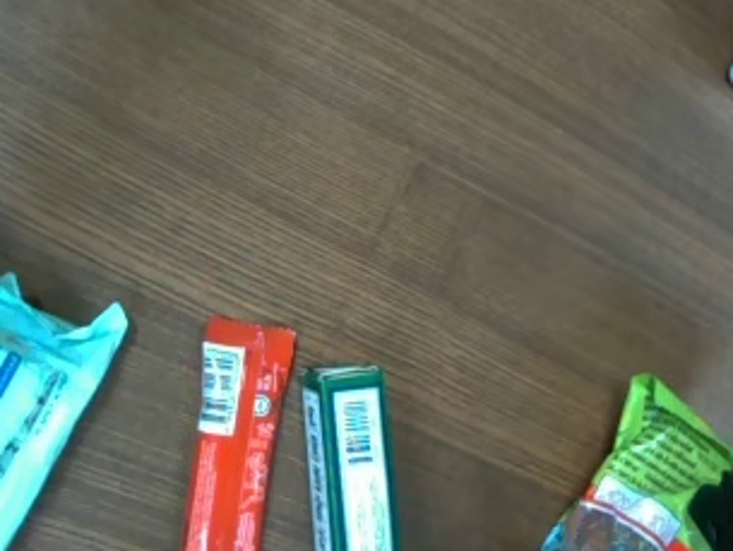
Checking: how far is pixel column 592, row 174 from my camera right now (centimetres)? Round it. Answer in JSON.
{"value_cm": 37}
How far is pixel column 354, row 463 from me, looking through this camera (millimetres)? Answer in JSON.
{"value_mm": 282}
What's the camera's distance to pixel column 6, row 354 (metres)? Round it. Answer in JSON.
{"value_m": 0.24}
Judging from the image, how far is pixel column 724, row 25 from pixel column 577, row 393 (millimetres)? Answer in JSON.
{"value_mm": 210}
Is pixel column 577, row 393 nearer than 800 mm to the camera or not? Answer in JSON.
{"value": true}
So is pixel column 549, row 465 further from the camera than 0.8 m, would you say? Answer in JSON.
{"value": false}
